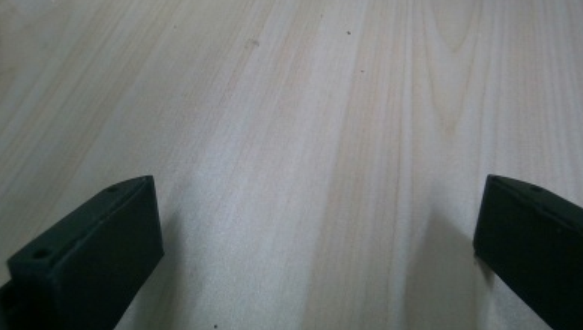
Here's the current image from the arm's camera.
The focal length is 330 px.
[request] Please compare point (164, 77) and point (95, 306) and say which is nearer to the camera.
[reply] Point (95, 306)
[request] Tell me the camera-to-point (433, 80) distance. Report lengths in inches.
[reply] 5.0 inches
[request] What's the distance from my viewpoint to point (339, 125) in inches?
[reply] 4.6 inches
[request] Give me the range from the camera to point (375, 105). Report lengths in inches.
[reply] 4.8 inches
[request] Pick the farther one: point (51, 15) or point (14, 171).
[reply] Point (51, 15)
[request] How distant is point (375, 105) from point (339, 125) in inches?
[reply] 0.6 inches
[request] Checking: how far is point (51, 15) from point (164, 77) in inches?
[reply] 2.6 inches
